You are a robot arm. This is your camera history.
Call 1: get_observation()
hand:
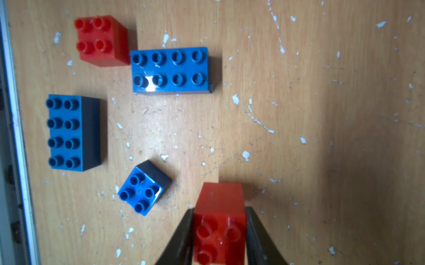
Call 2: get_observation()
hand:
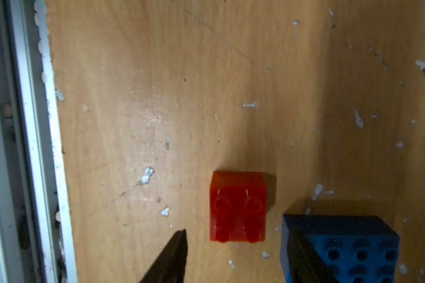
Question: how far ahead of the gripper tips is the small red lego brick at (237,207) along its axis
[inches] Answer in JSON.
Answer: {"estimate_in": 0.8}

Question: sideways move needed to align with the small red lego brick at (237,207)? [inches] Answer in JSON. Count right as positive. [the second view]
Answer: {"right_in": 0.1}

